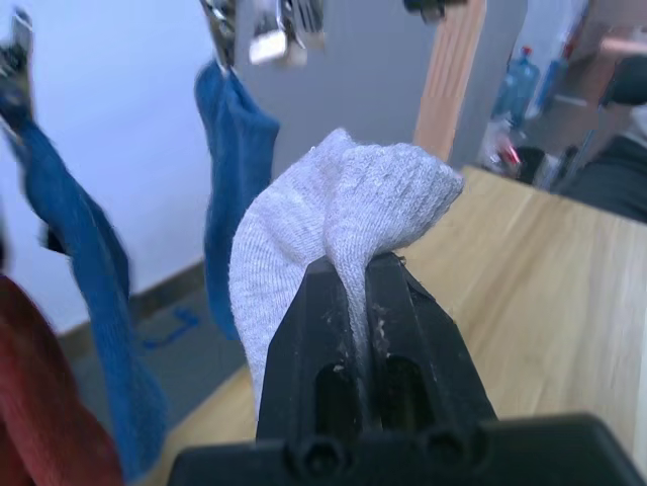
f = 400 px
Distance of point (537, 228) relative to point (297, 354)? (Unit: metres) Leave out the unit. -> 0.433
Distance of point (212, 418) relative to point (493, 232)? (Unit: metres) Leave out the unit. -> 0.318
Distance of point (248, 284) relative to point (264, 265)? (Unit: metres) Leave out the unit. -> 0.007
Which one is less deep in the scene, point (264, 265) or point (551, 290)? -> point (264, 265)
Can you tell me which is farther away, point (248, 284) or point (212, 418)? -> point (212, 418)
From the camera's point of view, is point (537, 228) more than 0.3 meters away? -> Yep.
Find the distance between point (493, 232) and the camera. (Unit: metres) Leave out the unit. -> 0.410
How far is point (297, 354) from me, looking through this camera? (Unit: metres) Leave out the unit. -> 0.066
